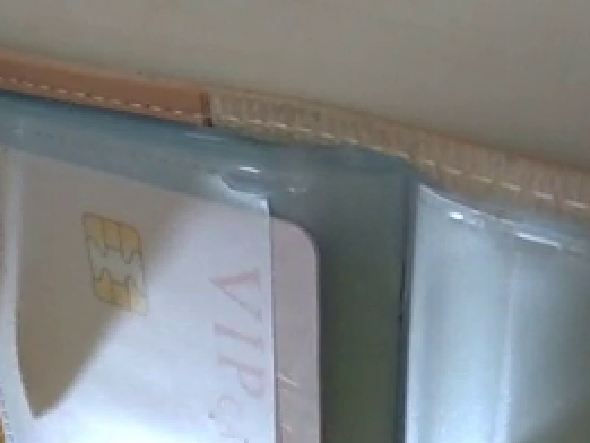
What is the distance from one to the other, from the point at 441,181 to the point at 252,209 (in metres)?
0.019

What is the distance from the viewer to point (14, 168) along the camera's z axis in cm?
11.1

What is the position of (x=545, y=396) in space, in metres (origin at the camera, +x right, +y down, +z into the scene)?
(0.023, 0.016, 0.082)

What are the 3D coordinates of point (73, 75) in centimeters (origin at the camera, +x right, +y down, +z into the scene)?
(-2.7, -1.7, 10.8)

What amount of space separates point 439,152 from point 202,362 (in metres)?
0.037

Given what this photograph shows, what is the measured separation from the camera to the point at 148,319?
104 millimetres

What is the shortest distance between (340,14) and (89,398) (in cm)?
6.2

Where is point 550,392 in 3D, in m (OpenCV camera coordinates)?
(0.024, 0.016, 0.081)

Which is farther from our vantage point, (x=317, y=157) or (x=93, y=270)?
(x=93, y=270)

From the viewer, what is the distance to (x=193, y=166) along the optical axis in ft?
0.304

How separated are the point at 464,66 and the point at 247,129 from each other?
0.025 m

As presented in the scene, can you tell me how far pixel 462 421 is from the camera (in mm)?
87

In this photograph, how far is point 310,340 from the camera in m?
0.088

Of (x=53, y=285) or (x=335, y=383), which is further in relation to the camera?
(x=53, y=285)

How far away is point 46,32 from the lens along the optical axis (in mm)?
112

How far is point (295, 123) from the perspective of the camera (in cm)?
9.1

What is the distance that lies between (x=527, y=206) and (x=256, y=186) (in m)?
0.026

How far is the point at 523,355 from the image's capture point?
0.267 feet

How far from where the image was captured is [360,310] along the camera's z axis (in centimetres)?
8.6

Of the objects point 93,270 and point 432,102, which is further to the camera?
point 93,270

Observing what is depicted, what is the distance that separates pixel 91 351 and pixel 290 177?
43mm
